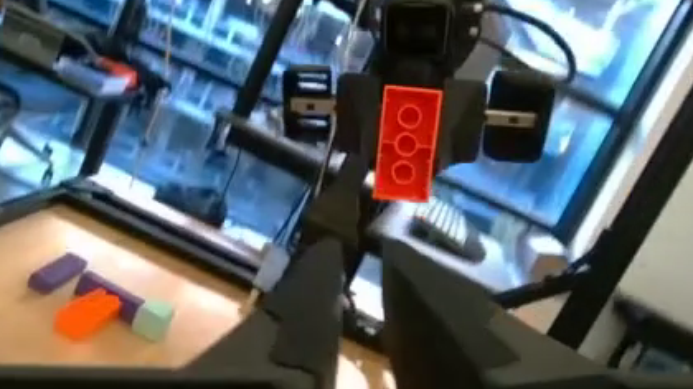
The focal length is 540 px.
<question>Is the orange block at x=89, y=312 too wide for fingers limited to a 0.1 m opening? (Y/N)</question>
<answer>N</answer>
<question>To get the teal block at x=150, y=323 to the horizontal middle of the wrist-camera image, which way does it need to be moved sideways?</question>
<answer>right</answer>
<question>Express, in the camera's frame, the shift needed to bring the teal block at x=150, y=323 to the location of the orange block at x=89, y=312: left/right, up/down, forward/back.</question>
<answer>left by 0.052 m, up by 0.019 m and back by 0.029 m</answer>
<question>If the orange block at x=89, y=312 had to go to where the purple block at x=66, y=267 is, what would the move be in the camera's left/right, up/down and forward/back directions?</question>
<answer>left by 0.052 m, up by 0.033 m and forward by 0.064 m</answer>
